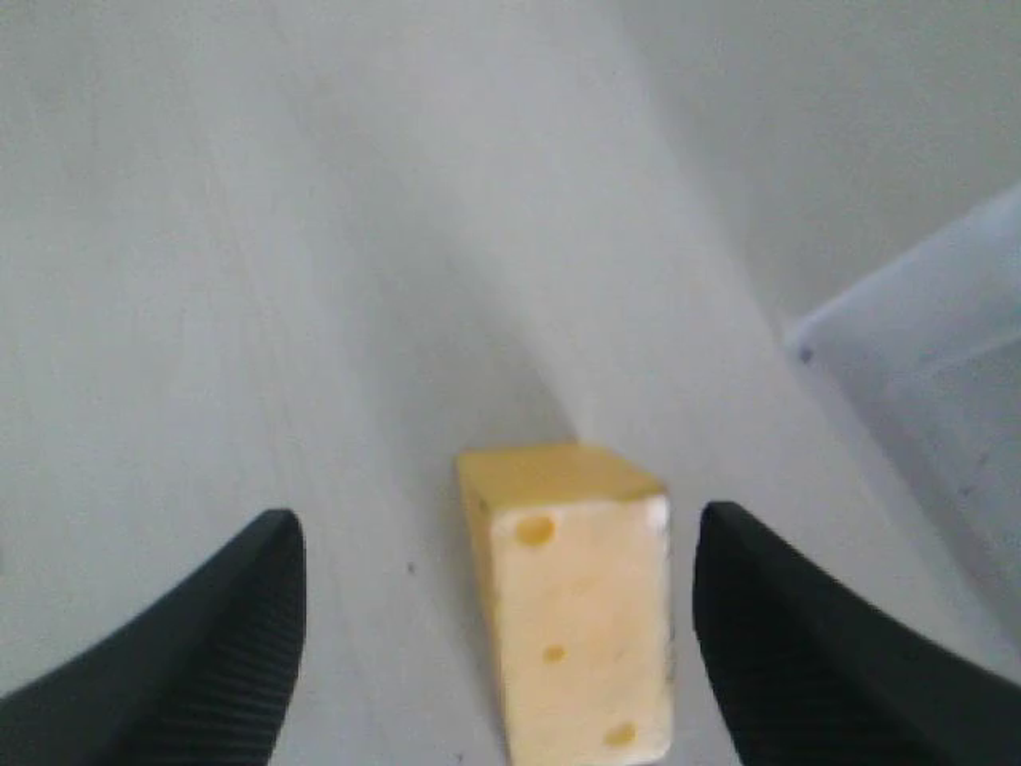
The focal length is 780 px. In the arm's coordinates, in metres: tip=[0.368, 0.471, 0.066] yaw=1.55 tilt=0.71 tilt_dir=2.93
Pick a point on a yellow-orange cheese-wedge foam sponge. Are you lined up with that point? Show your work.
Yellow-orange cheese-wedge foam sponge: at (583, 637)
Where the gripper would land if it went straight down: (458, 577)
Offset right in the image ≈ 0.019 m
Offset up in the image ≈ -0.012 m
Image right, in the arm's axes = (cos(yaw), sin(yaw)) = (cos(1.55), sin(1.55)) = (0.021, 1.000)
Image up, in the arm's axes = (-sin(yaw), cos(yaw)) = (-1.000, 0.021)
Move = offset right × image right + offset up × image up = 0.019 × (0.021, 1.000) + (-0.012) × (-1.000, 0.021) = (0.012, 0.019) m
New position = tip + move = (0.368, 0.471) + (0.012, 0.019) = (0.380, 0.490) m
Length of the move = √(0.012² + 0.019²) = 0.022 m
Lined up (within 0.02 m)? 0.022 ≥ 0.02, so no
